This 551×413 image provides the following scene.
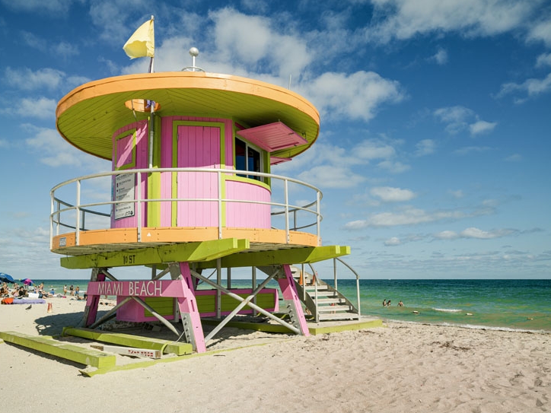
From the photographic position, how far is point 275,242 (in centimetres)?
864

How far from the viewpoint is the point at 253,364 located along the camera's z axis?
730 centimetres

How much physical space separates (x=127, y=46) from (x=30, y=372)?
7.51 m

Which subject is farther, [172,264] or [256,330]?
[256,330]

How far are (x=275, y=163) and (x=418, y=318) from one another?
48.1 ft

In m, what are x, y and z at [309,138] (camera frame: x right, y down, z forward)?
(0.99, -1.99, 12.63)

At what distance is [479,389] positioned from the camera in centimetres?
571

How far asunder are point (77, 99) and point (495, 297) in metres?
43.7

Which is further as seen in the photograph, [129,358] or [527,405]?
[129,358]

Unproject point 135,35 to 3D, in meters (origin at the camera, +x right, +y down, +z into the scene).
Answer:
(-3.44, -4.18, 10.40)

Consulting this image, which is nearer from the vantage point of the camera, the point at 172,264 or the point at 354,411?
the point at 354,411

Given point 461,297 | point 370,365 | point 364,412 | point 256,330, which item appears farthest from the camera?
point 461,297

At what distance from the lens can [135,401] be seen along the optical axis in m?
5.30

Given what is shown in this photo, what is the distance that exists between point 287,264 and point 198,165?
127 inches

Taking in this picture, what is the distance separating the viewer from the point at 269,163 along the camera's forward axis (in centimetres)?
1186

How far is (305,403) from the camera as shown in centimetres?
521

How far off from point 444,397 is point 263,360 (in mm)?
3245

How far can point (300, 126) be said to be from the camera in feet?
37.5

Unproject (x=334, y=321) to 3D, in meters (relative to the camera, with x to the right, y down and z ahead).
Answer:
(1.82, 3.57, 13.29)

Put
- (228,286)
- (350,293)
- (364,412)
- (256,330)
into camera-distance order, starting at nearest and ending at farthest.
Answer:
(364,412) → (256,330) → (228,286) → (350,293)

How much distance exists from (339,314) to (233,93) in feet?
25.2

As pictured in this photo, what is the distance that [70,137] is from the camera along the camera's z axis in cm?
1184

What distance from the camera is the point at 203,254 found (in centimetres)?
793
